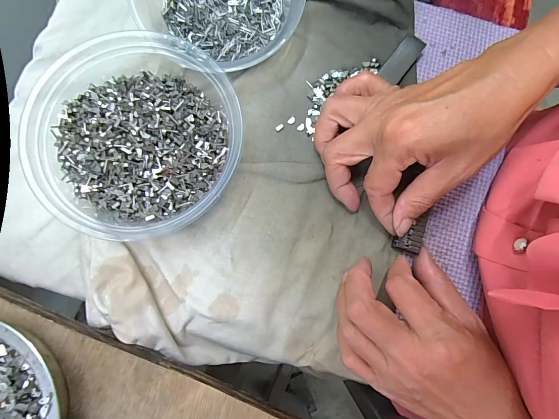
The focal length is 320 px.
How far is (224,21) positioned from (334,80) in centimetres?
9.7

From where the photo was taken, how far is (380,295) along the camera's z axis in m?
0.235

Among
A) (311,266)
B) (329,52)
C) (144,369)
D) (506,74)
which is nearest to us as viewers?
(506,74)

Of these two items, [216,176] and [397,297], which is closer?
[397,297]

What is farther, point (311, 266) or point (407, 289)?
point (311, 266)

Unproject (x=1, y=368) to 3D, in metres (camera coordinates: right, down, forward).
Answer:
(-0.156, 0.089, 0.181)

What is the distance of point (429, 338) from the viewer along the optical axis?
7.13 inches

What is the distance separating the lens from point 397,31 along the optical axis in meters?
0.271

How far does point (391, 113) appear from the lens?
0.637 ft

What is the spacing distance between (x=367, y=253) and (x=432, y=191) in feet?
0.215

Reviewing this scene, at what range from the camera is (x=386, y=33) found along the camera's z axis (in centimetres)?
27.1

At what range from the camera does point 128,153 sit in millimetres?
205

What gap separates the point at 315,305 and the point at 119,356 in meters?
0.133

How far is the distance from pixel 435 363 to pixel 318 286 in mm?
87

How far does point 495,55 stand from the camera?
7.43 inches

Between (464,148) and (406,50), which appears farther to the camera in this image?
(406,50)

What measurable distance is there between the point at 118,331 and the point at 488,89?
0.881 feet

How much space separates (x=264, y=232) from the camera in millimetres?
243

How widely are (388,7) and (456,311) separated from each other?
0.772 ft

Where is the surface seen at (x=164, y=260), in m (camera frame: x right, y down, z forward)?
(-0.087, 0.039, 0.244)

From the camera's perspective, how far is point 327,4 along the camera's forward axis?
263 mm

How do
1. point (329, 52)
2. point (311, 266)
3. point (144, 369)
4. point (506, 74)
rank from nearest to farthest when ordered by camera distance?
1. point (506, 74)
2. point (144, 369)
3. point (311, 266)
4. point (329, 52)

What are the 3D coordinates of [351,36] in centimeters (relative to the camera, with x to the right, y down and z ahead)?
(5.9, -14.4, 26.7)
